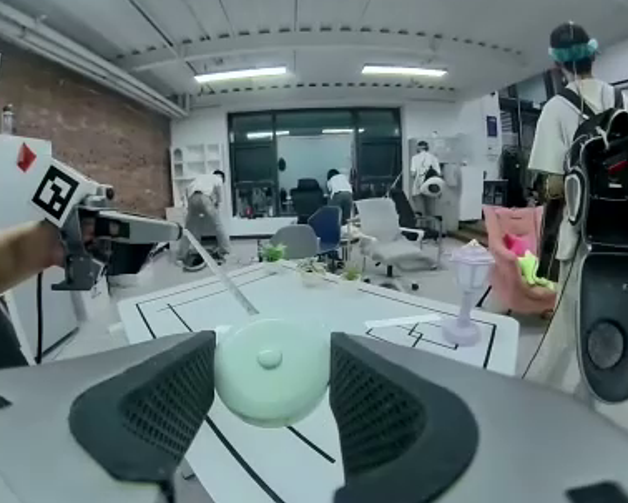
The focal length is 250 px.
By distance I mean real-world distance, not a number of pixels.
The vector from the spot at (105, 53) to the spot at (495, 160) has a length of 7.21 meters.
In this image, the spot at (472, 122) is behind the spot at (82, 133) by roughly 2.63 meters.
From the viewpoint of this photo, the spot at (166, 77) is 2.82 meters away.
